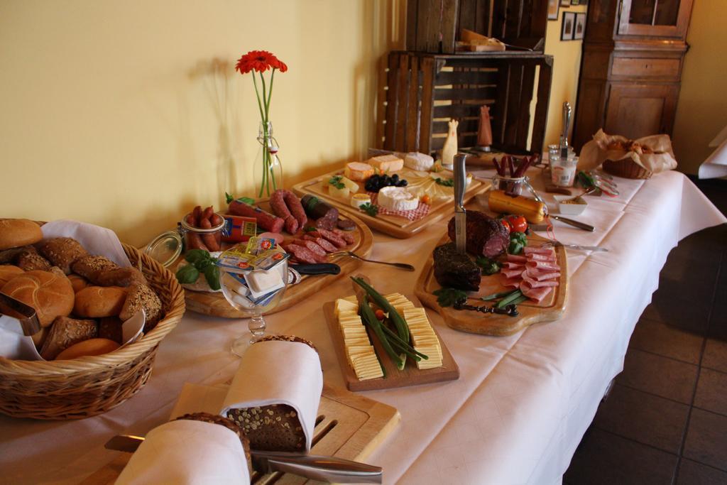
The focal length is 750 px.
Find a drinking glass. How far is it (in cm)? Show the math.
Position in the image: (250, 304)
Endpoints: (240, 356), (280, 249)
Span in pixels = sqrt((280 - 240)**2 + (356 - 249)**2) = 114 px
Real span ~ 18.1 cm
Depth = focal length * real span / span in pixels = 750 * 18.1 / 114 = 119.1 cm
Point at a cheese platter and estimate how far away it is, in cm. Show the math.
Position in the image: (391, 191)
Endpoints: (292, 188), (484, 189)
Span in pixels = sqrt((484 - 292)**2 + (189 - 188)**2) = 192 px
Real span ~ 48.6 cm
Depth = focal length * real span / span in pixels = 750 * 48.6 / 192 = 189.8 cm
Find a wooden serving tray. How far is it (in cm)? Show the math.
Position in the image: (387, 220)
Endpoints: (293, 189), (486, 188)
Span in pixels = sqrt((486 - 293)**2 + (189 - 188)**2) = 193 px
Real span ~ 46.7 cm
Depth = focal length * real span / span in pixels = 750 * 46.7 / 193 = 181.5 cm
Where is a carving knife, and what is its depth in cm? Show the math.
Position in the image: (460, 203)
Endpoints: (459, 153), (460, 253)
Span in pixels = sqrt((460 - 459)**2 + (253 - 153)**2) = 100 px
Real span ~ 19.1 cm
Depth = focal length * real span / span in pixels = 750 * 19.1 / 100 = 143.3 cm
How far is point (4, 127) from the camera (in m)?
1.326
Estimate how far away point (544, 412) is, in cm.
114.8
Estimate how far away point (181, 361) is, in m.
1.221
